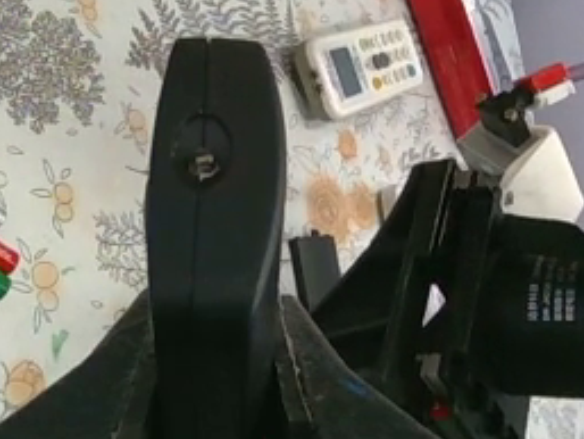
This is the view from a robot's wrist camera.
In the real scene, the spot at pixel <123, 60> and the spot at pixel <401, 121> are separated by 262 millimeters, point to point.
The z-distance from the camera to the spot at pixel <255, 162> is 87 millimeters.
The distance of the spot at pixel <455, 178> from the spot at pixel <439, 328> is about 62 millimeters.
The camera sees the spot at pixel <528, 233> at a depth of 345 millimeters.
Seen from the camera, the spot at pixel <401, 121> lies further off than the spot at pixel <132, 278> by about 236 millimeters.
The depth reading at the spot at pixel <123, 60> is 408 millimeters.
